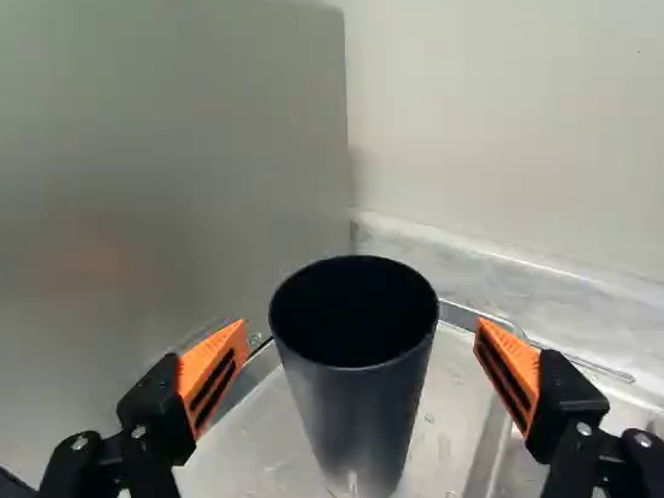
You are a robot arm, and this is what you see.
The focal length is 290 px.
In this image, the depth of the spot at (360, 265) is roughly 7.3 in.
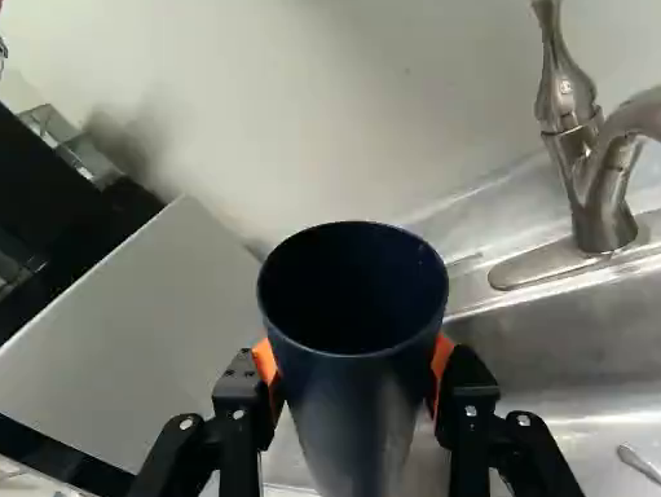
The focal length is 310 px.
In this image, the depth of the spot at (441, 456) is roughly 14.3 in.
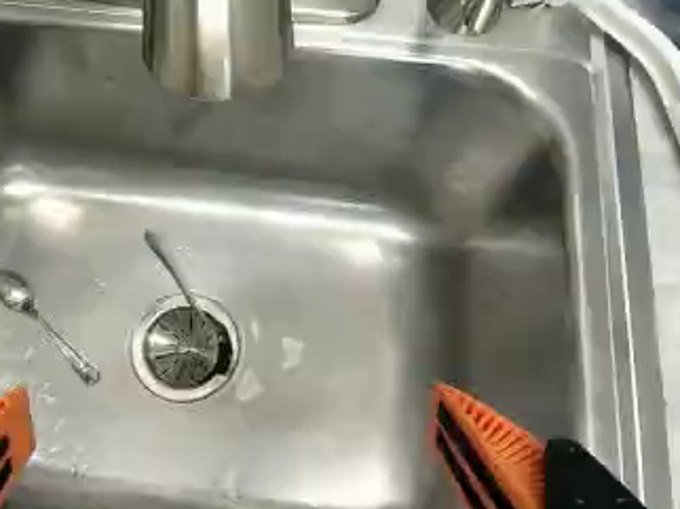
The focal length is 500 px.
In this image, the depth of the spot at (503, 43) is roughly 16.3 in.
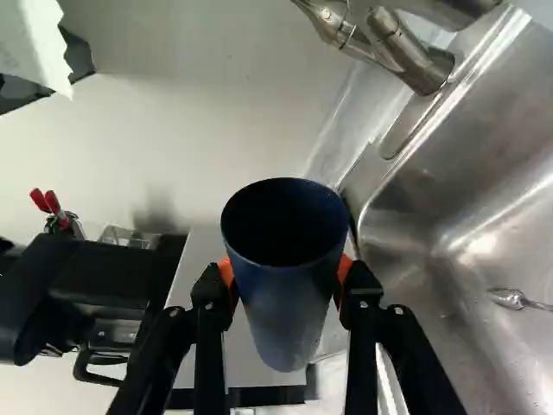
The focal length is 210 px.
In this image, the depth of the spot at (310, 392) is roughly 16.9 in.
